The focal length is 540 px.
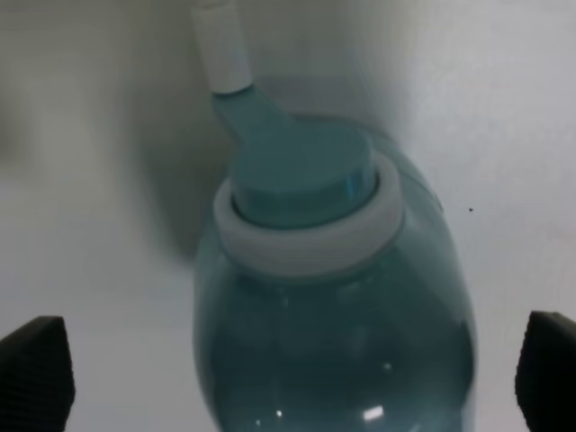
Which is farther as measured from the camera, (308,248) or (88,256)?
(88,256)

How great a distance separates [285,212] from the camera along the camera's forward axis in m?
0.088

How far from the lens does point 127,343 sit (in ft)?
0.637

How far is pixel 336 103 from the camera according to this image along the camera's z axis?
0.145 m

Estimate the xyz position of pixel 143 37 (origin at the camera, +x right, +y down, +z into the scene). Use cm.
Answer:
(-3.5, -4.5, 13.5)

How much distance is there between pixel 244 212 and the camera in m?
0.094

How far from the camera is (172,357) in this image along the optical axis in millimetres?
198

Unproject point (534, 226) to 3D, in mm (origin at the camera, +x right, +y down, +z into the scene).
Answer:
(75, 2, 166)

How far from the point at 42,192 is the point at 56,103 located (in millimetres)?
29

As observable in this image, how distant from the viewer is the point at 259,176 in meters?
0.091

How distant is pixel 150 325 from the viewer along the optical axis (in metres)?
0.189

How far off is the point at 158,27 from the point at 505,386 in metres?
0.174

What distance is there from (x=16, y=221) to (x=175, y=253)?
4.8cm

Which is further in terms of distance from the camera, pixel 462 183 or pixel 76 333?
pixel 76 333

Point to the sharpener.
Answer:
(333,298)

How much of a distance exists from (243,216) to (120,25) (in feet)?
0.227

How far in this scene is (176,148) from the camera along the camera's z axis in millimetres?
152

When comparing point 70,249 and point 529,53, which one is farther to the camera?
point 70,249
